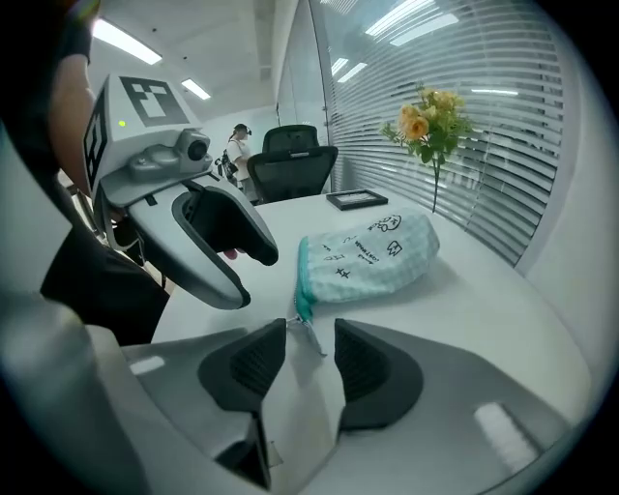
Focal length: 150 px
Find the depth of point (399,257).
about 15.3 centimeters
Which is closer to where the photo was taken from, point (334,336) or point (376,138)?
point (334,336)
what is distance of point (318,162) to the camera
about 75.8 centimeters
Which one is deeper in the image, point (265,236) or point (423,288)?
point (423,288)
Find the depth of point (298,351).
about 12.4 centimeters
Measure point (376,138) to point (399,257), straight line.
about 59.4 centimeters
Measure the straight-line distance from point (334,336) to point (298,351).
about 3.8 centimeters
